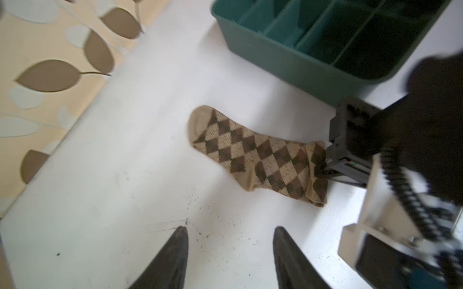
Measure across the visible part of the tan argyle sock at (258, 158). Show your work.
Real size ≈ 23.4 cm
Endpoints: (188, 136), (313, 175)
Size in pixels = √((313 − 188)² + (175 − 136)²) = 131 px
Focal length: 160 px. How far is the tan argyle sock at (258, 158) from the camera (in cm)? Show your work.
Depth = focal length × real size ÷ size in pixels = 160 × 23.4 ÷ 131 = 28.6 cm
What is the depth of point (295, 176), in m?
0.249
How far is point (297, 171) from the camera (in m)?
0.250
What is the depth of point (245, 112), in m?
0.313
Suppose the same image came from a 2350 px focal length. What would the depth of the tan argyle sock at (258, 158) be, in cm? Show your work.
Depth = focal length × real size ÷ size in pixels = 2350 × 23.4 ÷ 131 = 419.8 cm
